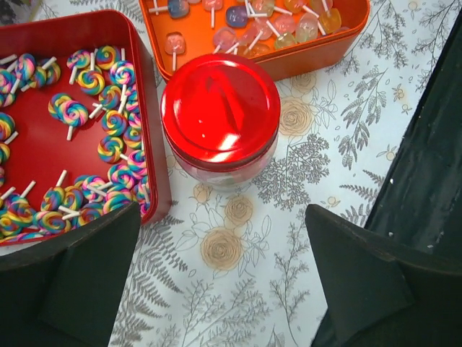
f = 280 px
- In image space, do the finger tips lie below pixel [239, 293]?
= no
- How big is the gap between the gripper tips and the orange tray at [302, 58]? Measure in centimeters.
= 17.2
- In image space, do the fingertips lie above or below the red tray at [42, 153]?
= below
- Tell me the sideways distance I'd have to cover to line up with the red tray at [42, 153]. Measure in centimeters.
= 18.3 to the left
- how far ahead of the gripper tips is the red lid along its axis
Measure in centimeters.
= 3.5
